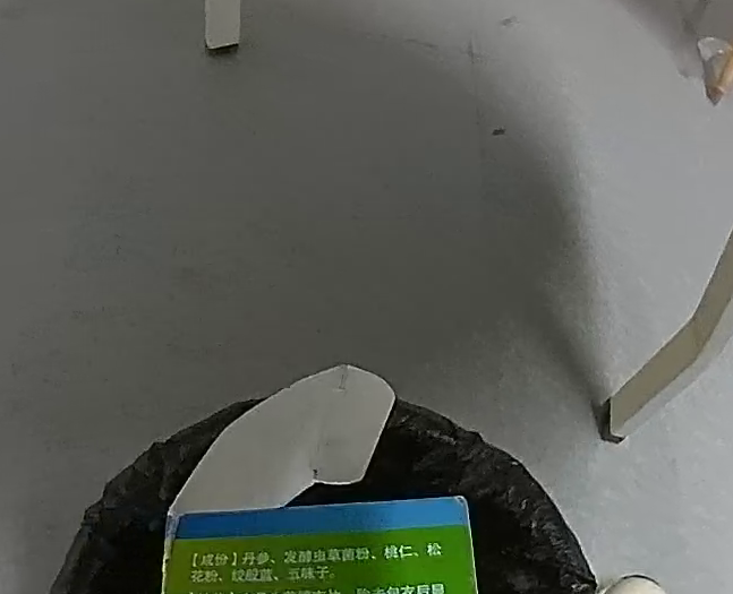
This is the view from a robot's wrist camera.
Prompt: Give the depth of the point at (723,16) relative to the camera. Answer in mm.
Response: 1264 mm.

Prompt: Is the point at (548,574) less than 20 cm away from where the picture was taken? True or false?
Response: False.

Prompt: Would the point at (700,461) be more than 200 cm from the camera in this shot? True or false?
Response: False.

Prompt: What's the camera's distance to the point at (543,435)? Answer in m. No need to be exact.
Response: 0.63 m.

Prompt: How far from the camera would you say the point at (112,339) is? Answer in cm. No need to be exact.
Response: 61 cm.

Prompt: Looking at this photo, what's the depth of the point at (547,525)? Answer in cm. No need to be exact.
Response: 31 cm.

